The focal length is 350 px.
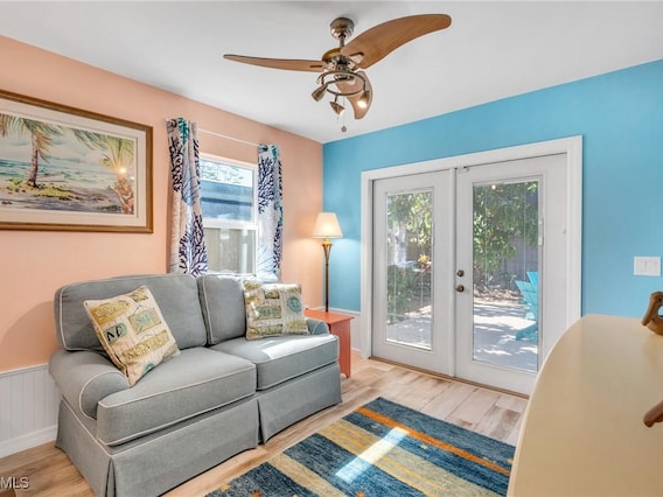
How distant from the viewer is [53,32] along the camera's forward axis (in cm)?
198

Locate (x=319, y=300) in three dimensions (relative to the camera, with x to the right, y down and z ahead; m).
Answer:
(-0.15, 0.62, 4.15)

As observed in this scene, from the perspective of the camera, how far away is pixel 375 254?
3819 mm

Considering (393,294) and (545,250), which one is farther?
(393,294)

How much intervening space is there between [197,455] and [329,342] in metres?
1.12

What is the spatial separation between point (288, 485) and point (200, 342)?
111 centimetres

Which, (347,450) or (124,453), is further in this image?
(347,450)

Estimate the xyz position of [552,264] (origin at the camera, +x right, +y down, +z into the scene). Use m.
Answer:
(1.72, 0.12, 2.78)

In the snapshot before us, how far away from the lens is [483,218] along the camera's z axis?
3083 mm

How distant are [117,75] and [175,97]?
436mm

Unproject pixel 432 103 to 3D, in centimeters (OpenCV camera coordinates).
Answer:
(86, -124, 301)

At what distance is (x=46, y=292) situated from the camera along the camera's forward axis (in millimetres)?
2170

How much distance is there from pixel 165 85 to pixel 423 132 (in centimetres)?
228

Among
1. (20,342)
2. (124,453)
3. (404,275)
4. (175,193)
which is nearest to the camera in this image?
(124,453)

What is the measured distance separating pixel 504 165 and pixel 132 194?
2966 millimetres

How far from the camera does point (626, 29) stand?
2009 mm

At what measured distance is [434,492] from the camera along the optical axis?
69.9 inches

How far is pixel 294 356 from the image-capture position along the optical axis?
2.34 metres

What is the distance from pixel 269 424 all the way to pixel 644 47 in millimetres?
3267

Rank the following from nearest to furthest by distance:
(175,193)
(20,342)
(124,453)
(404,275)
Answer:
1. (124,453)
2. (20,342)
3. (175,193)
4. (404,275)

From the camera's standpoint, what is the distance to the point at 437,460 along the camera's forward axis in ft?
6.67

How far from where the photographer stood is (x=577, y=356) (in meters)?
1.09

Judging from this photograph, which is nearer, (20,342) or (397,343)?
(20,342)
